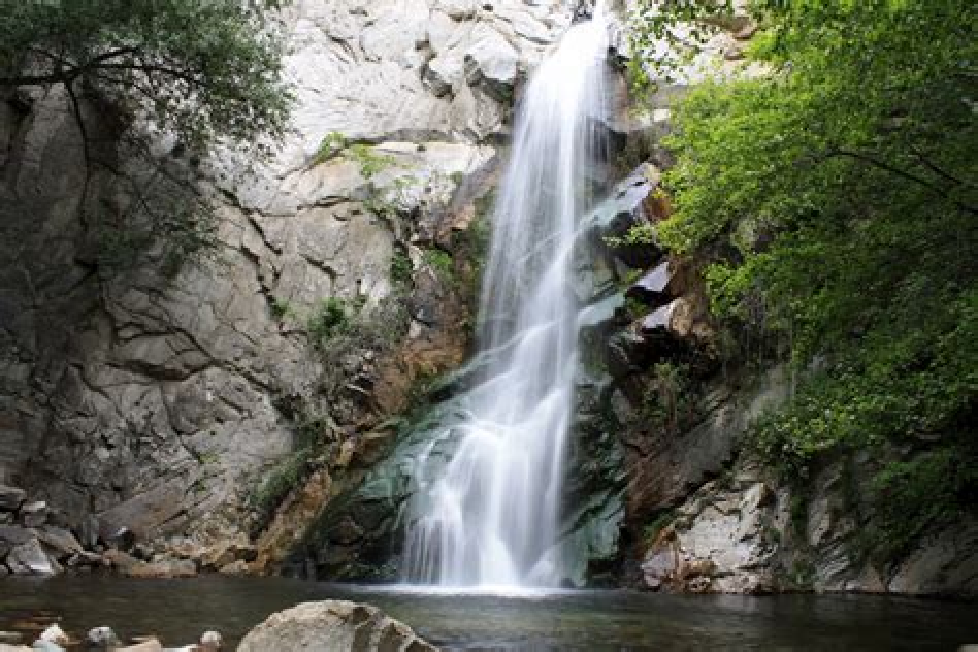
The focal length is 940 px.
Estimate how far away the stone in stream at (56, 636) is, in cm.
835.9
